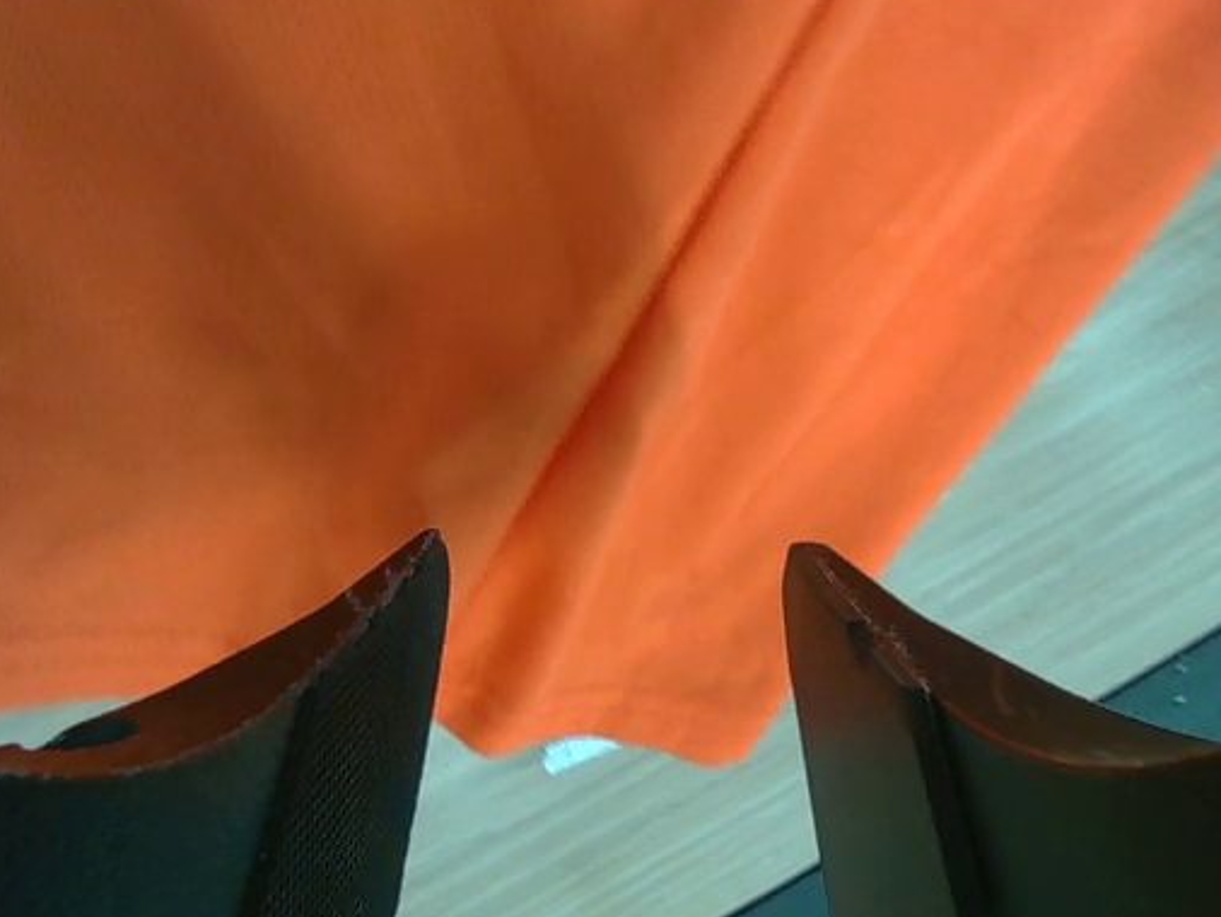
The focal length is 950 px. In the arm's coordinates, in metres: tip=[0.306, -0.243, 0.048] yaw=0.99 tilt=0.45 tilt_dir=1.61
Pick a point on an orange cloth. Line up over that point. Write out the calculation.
Orange cloth: at (618, 220)
Going straight down, the gripper lands at: (555, 434)
Error right in the image ≈ 0.012 m
Error up in the image ≈ 0.040 m
Image right, in the arm's axes = (cos(yaw), sin(yaw)) = (cos(0.99), sin(0.99)) = (0.549, 0.836)
Image up, in the arm's axes = (-sin(yaw), cos(yaw)) = (-0.836, 0.549)
Move = error right * image right + error up * image up = 0.012 * (0.549, 0.836) + 0.040 * (-0.836, 0.549) = (-0.027, 0.032) m
Goal = tip + move = (0.306, -0.243) + (-0.027, 0.032) = (0.279, -0.211) m
Distance to move = sqrt((-0.027)^2 + 0.032^2) = 0.042 m
Lined up before the move (within 0.02 m)? 0.042 >= 0.02, so no
